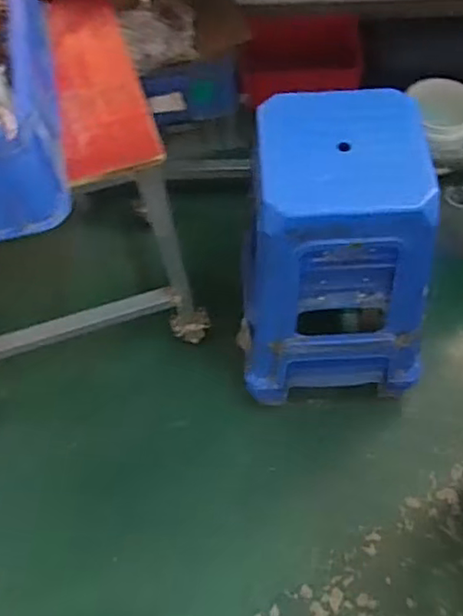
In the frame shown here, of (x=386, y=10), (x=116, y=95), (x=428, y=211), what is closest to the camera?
(x=428, y=211)

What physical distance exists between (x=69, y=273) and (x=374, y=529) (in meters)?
1.161

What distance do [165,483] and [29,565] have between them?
0.349m

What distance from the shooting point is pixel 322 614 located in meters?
1.305

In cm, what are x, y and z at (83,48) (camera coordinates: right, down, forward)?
(-28.4, -50.4, 119.8)

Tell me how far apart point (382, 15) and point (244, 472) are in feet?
6.165

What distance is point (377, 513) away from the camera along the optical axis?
4.629 feet

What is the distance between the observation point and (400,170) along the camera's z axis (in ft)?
3.364

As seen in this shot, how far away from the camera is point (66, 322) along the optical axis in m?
1.476

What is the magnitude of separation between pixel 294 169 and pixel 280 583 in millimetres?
905

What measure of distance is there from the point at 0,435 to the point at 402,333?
1.059 m

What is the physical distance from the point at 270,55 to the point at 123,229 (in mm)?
769

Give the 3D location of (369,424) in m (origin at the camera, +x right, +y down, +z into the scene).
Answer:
(0.341, 0.288, 1.471)

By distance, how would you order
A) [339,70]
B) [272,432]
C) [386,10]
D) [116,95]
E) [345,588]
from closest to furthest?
[116,95], [345,588], [272,432], [339,70], [386,10]

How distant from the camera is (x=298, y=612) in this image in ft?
4.303

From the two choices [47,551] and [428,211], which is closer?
[428,211]

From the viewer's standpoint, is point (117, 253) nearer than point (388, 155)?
No

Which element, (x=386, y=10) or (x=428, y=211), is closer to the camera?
(x=428, y=211)

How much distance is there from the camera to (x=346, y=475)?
4.688 ft

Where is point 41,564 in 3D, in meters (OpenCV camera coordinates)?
(-0.430, 0.587, 1.428)

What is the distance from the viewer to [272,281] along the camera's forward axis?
3.745ft

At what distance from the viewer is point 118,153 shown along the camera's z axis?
1.023m

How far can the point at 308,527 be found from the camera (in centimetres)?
138.9
